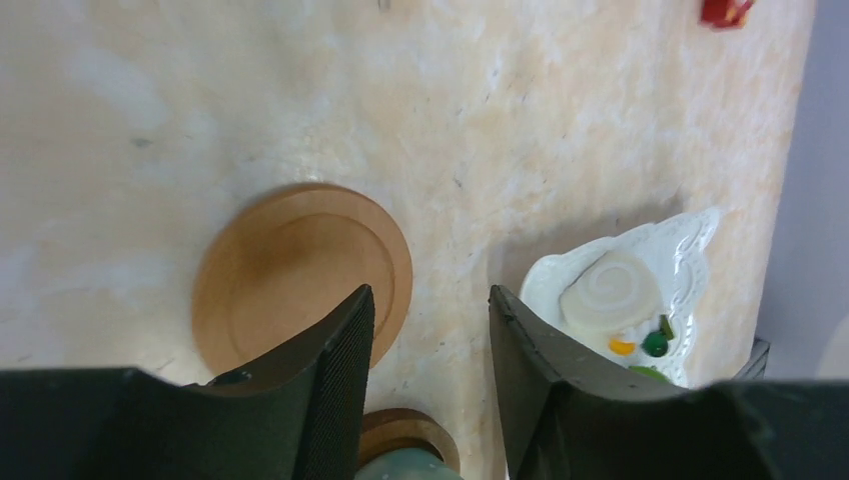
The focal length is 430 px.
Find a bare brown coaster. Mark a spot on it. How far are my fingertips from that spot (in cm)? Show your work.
Where the fingertips would meet: at (431, 296), depth ≈ 14.9 cm
Bare brown coaster: at (300, 275), depth ≈ 16.8 cm
Forward = object depth − fingertip depth = 16.8 − 14.9 = 1.9 cm
Right of the fingertips ≈ -5.1 cm
Down from the fingertips ≈ -0.6 cm
Total distance = √(forward² + right² + down²) = √(1.9² + (-5.1)² + (-0.6)²) = 5.5 cm
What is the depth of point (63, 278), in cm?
12.7
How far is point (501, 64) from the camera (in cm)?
21.1
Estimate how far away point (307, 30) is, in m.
0.153
